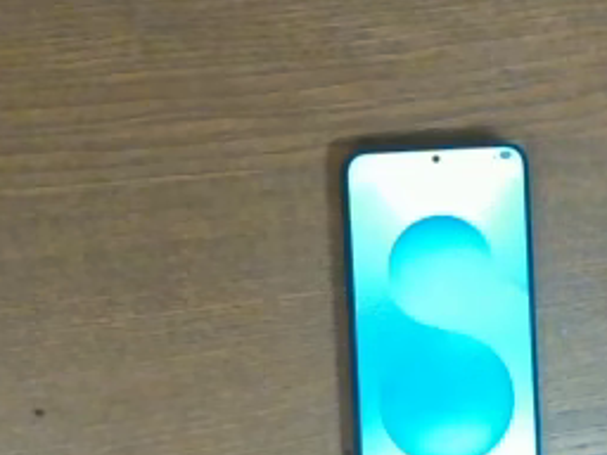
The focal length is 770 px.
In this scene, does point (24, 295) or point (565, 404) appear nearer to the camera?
point (24, 295)

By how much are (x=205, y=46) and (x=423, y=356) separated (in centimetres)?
15.4

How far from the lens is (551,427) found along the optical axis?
0.335 metres

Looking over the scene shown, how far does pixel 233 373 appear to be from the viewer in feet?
1.046

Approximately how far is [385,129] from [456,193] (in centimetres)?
3.9

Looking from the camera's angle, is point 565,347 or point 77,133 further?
point 565,347

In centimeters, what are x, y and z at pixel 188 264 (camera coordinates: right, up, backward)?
(-4.7, -1.5, -31.5)

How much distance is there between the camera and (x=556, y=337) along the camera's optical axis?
333 mm

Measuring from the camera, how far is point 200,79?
1.025 feet

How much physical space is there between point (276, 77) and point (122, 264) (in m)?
0.099

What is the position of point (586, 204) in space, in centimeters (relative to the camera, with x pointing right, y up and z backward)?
(12.0, 1.0, -33.2)

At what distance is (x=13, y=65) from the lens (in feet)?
0.997

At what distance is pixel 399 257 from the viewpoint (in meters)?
0.314

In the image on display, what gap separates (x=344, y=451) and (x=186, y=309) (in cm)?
8.9

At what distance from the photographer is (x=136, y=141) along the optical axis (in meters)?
0.311

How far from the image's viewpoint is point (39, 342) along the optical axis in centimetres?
31.0

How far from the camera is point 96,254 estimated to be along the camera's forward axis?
0.311m

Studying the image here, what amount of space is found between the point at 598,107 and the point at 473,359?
0.392 feet

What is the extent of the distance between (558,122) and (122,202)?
0.610 feet

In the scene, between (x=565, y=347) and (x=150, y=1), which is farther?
(x=565, y=347)

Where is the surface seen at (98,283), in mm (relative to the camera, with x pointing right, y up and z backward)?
(-84, -23, -311)
